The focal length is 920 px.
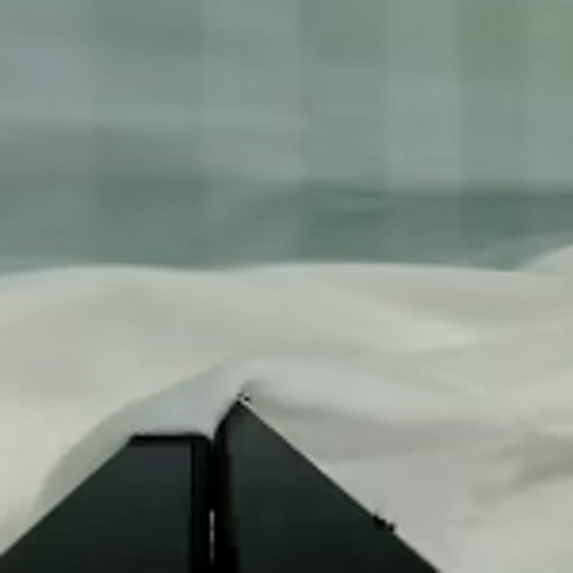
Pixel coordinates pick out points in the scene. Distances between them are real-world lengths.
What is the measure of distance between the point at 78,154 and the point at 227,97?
0.184 feet

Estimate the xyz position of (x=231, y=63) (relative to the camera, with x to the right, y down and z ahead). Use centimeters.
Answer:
(-1.8, -7.3, 29.8)

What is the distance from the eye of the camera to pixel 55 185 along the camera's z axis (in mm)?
264

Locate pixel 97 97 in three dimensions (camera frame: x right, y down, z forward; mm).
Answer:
(-56, -57, 271)

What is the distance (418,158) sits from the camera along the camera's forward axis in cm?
34.8

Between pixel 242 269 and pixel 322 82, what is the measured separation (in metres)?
0.07

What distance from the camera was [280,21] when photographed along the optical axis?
308 millimetres

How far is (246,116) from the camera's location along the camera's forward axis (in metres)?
0.30

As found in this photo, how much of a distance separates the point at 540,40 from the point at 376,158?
10.2cm

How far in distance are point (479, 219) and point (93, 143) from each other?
0.546ft

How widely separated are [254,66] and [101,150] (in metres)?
0.06

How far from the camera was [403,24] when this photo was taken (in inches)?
13.38

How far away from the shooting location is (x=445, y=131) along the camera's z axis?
35.5 centimetres

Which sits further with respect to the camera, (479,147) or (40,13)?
(479,147)

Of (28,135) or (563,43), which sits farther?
(563,43)

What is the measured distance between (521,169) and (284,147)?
0.12 meters

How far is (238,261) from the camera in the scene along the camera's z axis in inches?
11.94

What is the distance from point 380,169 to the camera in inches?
13.28

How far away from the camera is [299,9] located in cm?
31.3

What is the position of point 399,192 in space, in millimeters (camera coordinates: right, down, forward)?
(42, -35, 343)
